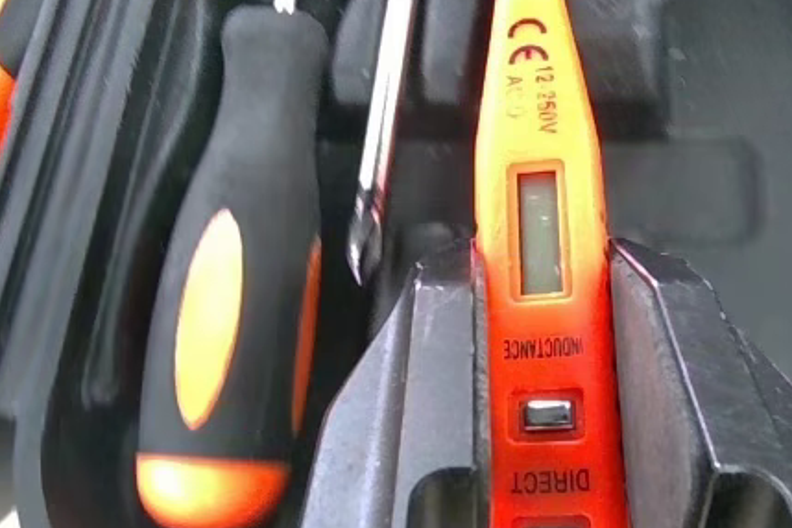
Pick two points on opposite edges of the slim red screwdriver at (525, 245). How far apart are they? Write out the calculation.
True size ≈ 1.7 cm
Edges: (477, 247), (608, 242)
Apparent size = √((608 - 477)² + (247 - 242)²) = 131 px
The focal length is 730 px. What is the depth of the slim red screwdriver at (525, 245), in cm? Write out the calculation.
Depth = focal length · true size / apparent size = 730 · 1.7 / 131 = 9.5 cm
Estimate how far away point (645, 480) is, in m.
0.074
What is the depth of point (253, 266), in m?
0.110
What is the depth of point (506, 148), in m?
0.100
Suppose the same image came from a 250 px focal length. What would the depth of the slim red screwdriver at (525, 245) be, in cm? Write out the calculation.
Depth = focal length · true size / apparent size = 250 · 1.7 / 131 = 3.2 cm
